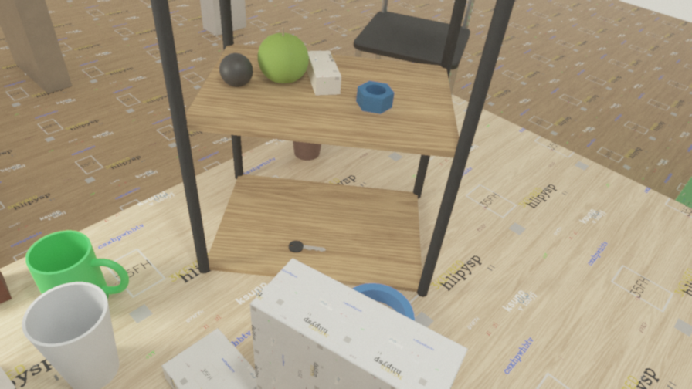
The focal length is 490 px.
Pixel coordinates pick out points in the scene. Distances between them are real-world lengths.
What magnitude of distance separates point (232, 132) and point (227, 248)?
23.5 centimetres

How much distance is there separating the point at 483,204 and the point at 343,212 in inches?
9.65

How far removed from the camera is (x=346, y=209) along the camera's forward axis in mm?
796

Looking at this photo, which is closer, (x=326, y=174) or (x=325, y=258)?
(x=325, y=258)

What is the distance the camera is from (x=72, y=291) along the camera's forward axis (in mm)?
526

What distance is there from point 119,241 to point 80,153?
1.570 m

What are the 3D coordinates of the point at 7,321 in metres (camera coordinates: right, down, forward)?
(-0.416, 0.156, 0.605)

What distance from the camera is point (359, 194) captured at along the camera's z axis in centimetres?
82.6

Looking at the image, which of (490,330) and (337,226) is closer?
(490,330)

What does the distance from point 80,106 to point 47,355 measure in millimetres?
2154

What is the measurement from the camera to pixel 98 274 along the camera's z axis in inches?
23.94

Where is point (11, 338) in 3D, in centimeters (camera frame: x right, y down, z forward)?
(-39.9, 17.2, 58.8)

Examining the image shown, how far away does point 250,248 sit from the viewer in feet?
2.348

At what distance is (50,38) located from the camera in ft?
7.431

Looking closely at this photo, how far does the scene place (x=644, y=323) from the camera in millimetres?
678

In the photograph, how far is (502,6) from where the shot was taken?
1.384 ft

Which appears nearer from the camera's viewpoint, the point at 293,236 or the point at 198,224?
the point at 198,224
